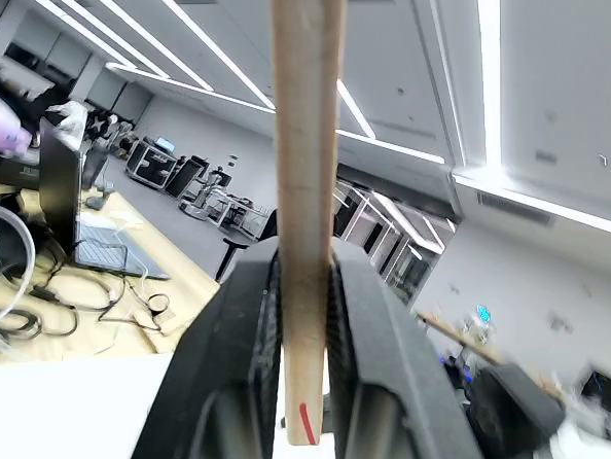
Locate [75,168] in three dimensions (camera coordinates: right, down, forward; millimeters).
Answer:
(-451, -119, 616)

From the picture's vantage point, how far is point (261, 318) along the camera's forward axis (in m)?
0.06

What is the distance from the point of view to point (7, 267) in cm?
50.7

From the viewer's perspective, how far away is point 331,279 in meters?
0.08

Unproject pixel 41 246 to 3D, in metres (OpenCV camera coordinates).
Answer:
(-0.550, 0.036, 0.650)

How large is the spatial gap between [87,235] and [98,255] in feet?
0.39

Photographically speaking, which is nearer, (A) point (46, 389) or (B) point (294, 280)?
(B) point (294, 280)

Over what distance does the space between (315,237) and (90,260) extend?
2.579 ft

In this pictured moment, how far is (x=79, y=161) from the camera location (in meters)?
0.61

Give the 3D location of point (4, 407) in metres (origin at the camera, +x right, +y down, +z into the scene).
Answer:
(-0.302, 0.179, 0.303)

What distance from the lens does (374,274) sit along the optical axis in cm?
7.6

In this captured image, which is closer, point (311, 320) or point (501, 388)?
point (311, 320)

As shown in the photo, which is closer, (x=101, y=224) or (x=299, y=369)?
(x=299, y=369)

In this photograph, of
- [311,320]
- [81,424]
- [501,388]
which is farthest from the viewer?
[81,424]

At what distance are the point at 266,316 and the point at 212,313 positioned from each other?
12mm

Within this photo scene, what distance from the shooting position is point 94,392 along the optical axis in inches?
14.96

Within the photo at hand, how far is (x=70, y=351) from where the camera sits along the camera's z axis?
1.429 feet

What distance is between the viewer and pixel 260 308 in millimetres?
66

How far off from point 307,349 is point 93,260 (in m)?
0.78

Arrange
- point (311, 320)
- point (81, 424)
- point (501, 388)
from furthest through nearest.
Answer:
1. point (81, 424)
2. point (501, 388)
3. point (311, 320)

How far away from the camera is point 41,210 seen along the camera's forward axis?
81.6 cm

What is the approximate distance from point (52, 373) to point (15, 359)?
4.7cm

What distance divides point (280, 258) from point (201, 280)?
38.86 inches
